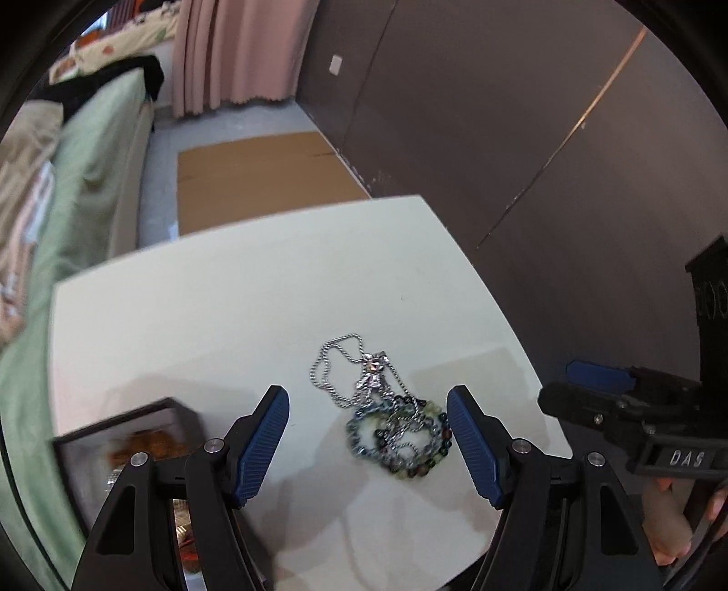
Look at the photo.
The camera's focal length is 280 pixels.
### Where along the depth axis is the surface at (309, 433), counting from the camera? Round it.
0.18 meters

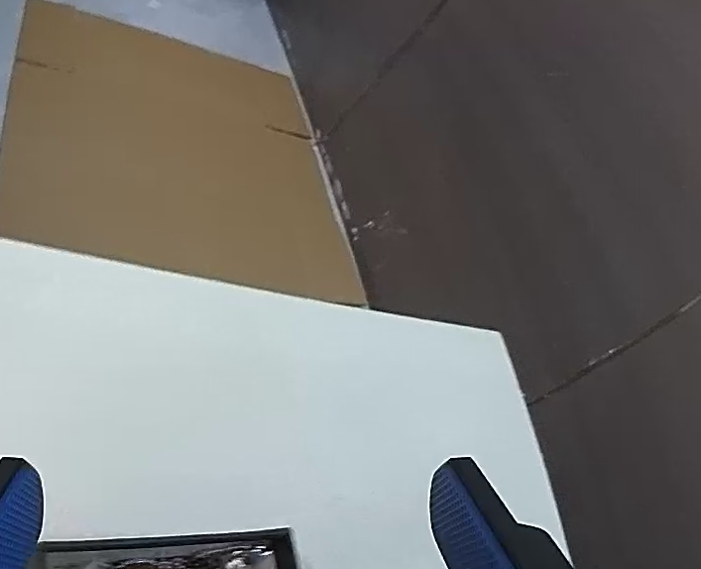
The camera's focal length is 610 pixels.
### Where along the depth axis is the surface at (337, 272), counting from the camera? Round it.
1.16 meters

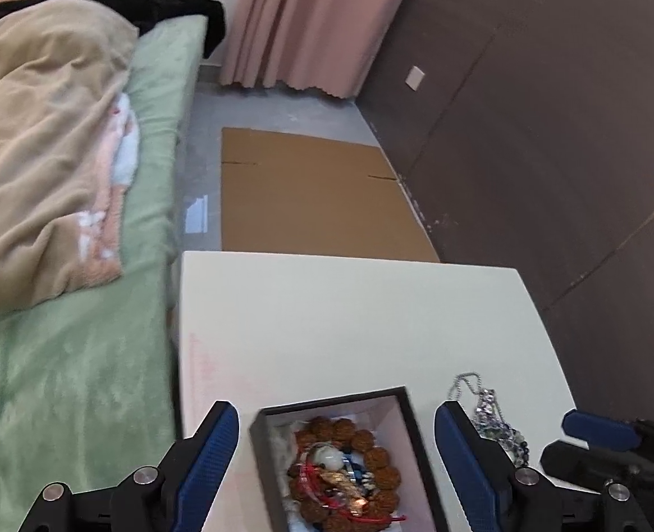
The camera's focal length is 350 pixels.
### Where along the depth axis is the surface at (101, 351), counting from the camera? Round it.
0.22 meters

